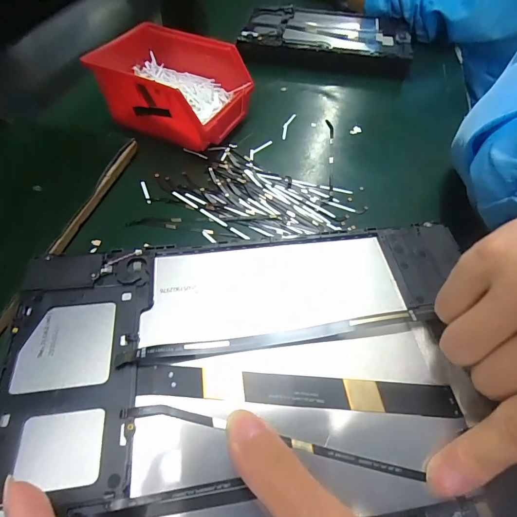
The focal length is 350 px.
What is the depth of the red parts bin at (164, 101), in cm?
38.6
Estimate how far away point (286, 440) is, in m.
0.14
